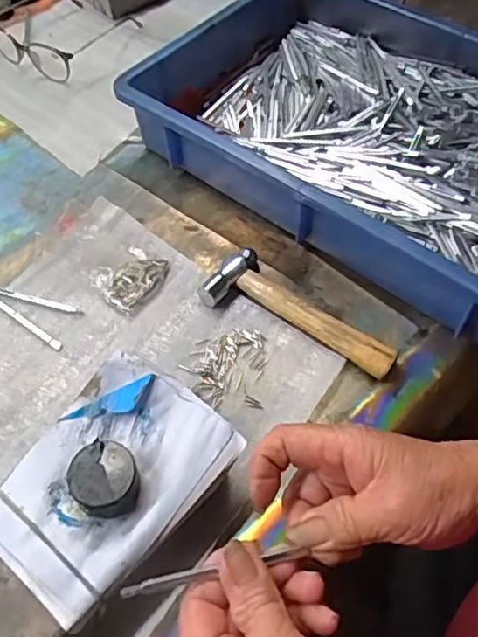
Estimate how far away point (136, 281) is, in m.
0.477
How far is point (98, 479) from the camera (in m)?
0.329
